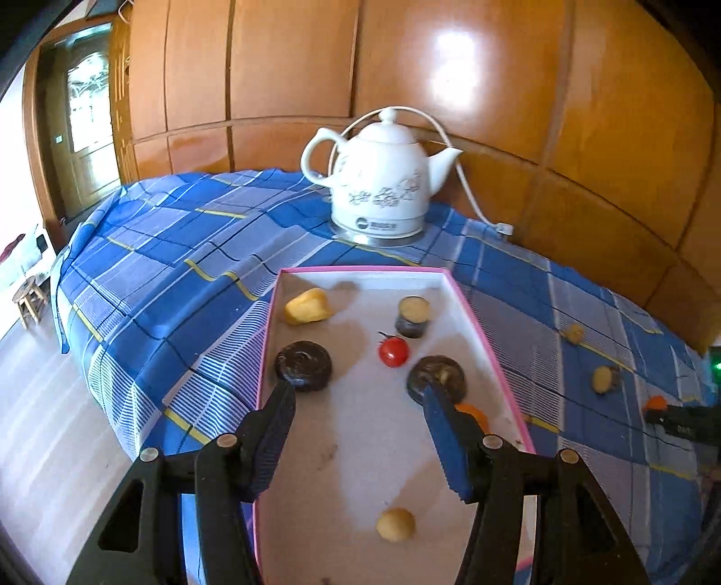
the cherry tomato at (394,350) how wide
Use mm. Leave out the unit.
26
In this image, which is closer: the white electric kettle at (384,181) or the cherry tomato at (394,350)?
cherry tomato
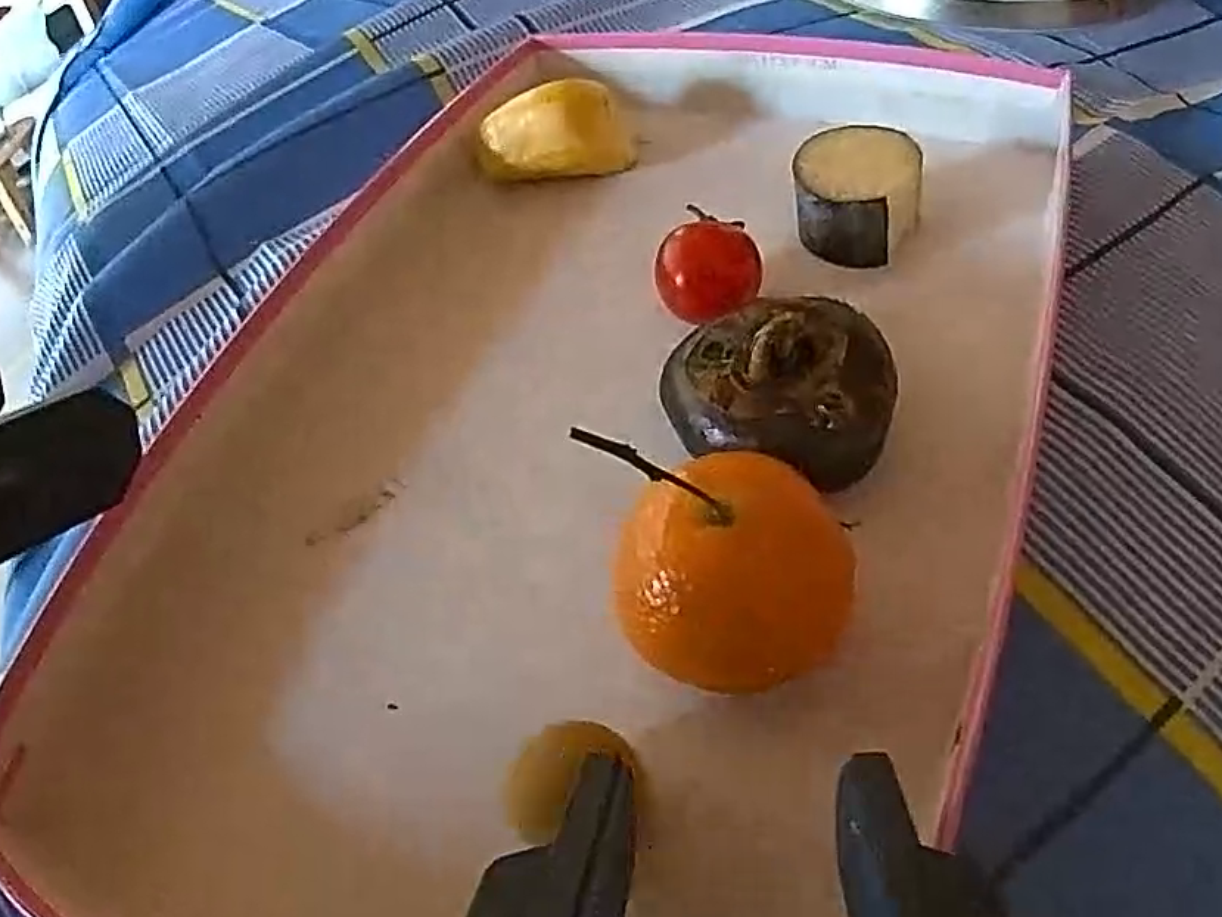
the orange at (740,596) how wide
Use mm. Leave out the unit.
40
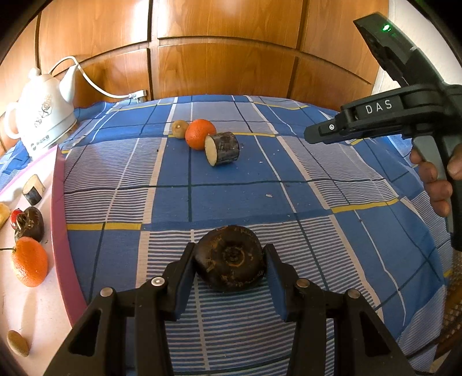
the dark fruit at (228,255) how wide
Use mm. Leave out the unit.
41
